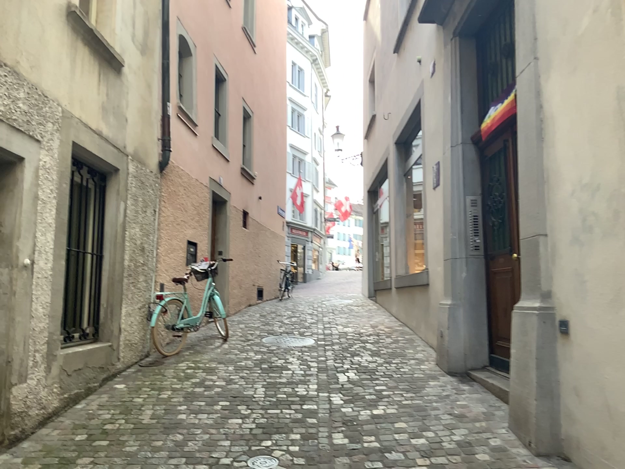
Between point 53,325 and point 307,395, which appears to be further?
point 307,395

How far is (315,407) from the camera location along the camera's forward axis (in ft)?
13.4

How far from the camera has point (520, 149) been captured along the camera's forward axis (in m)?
3.66

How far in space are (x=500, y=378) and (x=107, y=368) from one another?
3.58 m

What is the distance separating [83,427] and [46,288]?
1025 mm

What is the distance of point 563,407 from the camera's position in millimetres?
3117

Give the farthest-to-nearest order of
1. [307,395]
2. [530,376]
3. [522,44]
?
1. [307,395]
2. [522,44]
3. [530,376]

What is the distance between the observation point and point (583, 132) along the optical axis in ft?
9.39

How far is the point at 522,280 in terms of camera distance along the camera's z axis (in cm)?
351

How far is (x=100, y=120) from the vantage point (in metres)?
4.69

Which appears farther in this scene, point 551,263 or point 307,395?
point 307,395

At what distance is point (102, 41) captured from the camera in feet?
15.4

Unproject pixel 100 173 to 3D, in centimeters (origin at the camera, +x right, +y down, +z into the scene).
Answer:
(-192, -57, 482)

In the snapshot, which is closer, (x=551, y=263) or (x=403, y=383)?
(x=551, y=263)

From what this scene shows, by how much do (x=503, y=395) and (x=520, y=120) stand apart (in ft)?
7.17

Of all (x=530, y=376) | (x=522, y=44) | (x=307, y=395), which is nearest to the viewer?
(x=530, y=376)

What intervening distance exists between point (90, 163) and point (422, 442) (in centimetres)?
354

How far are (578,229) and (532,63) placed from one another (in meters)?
1.29

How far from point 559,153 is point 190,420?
3111 millimetres

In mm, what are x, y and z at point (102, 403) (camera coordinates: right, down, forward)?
(-1666, 1368, 4230)

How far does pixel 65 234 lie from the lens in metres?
4.16

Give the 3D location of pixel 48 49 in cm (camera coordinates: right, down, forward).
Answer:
(-187, -135, 377)

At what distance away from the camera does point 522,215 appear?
3523 mm
